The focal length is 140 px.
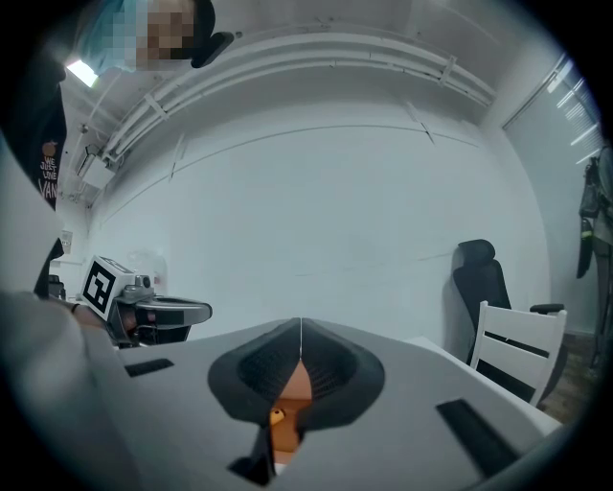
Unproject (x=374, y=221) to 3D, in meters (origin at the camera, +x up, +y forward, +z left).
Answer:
(0.142, 0.795, -0.407)

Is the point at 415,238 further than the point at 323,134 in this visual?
No

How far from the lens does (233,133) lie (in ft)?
3.474

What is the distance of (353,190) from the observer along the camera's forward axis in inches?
33.02

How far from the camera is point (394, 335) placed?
673mm

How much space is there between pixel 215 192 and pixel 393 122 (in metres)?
1.590

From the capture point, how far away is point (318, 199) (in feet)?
2.789

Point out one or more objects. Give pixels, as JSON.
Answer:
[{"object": "black office chair", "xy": [479, 278]}]

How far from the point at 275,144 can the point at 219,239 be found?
81.1cm

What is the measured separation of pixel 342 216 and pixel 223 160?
104.6 cm

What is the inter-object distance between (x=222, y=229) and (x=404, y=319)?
4.129 feet

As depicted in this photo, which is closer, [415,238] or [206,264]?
[415,238]

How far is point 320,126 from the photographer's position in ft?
3.147

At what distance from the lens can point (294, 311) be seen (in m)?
0.760

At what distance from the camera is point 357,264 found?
76.6cm

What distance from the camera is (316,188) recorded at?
2.837 feet

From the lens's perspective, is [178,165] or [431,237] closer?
[431,237]

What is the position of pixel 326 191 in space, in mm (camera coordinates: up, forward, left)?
(333, 855, -133)
